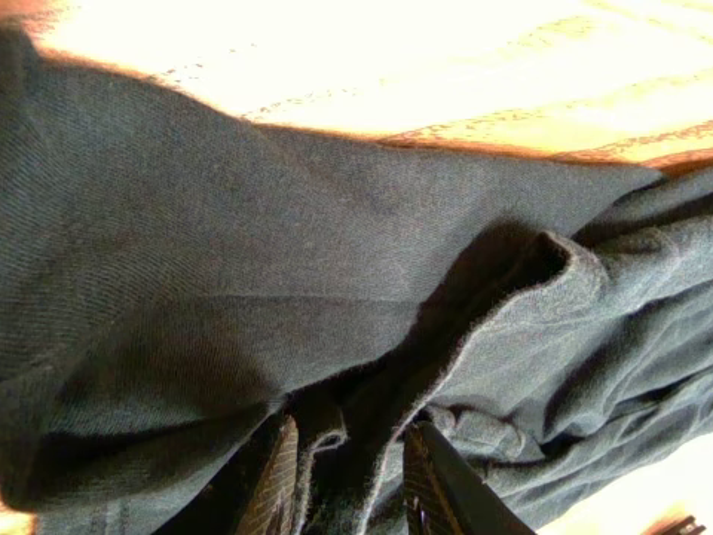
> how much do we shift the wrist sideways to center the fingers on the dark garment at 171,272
left 3.6 cm
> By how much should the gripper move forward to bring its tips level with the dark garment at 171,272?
approximately 1.7 cm
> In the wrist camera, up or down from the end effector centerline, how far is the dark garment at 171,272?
up 2.8 cm
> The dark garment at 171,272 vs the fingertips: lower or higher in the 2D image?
higher
